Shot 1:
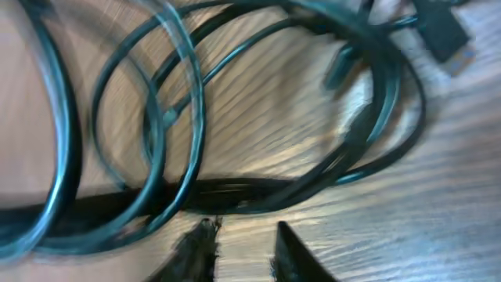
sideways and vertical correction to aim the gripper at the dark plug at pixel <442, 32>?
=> Right by 0.095 metres and up by 0.068 metres.
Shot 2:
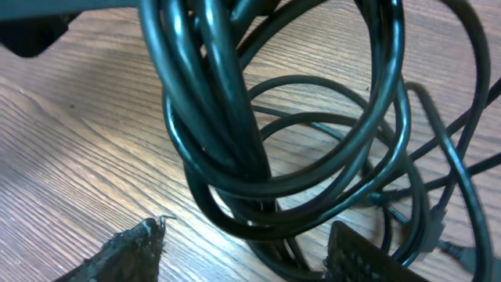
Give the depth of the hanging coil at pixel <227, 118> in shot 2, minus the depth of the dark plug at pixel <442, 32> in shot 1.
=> -0.061 metres.
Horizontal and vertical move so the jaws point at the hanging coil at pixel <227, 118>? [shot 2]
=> Left by 0.005 metres and up by 0.050 metres.
